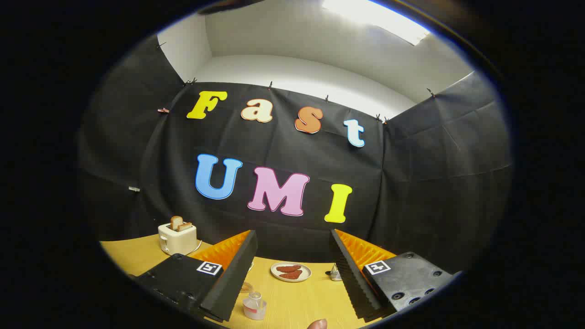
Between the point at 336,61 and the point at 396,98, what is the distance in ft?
4.15

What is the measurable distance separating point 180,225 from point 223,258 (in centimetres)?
67.0

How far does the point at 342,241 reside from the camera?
11.7 centimetres

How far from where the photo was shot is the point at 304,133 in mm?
1014

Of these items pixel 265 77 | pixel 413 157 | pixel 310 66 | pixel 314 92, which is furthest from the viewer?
pixel 310 66

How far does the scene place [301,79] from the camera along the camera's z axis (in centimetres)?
154.7

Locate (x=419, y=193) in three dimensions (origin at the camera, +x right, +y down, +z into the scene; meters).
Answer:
(0.762, 0.168, 0.688)

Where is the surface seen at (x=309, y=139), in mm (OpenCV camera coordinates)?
(87, -243, 1009)

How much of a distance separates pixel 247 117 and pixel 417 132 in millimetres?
1262

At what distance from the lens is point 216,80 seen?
1288 millimetres

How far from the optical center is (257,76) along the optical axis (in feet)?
4.71

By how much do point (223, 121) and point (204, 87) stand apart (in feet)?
1.91

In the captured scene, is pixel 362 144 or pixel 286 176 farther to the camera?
pixel 362 144

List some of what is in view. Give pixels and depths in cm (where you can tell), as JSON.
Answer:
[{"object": "yellow wooden desk", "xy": [297, 301]}, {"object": "white plate", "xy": [277, 273], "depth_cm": 55.3}]

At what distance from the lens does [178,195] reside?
774mm

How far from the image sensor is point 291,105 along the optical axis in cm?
106.5

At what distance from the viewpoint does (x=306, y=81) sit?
61.10 inches

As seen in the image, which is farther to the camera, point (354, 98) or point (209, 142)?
point (354, 98)
